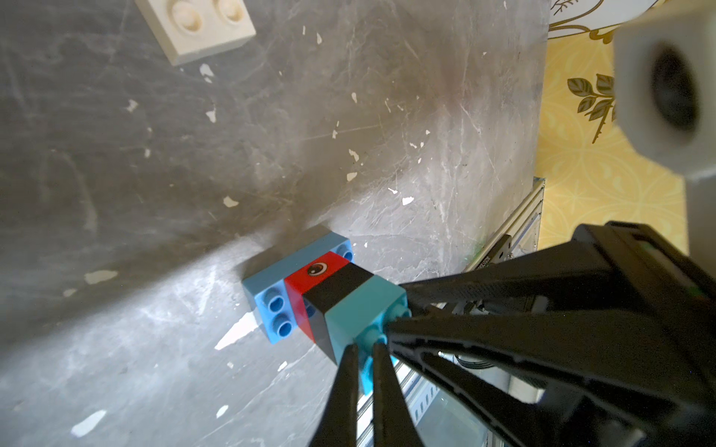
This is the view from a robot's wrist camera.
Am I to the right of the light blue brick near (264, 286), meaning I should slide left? yes
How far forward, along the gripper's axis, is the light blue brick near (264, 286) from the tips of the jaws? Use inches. 1.5 inches
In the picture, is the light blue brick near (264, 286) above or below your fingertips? above
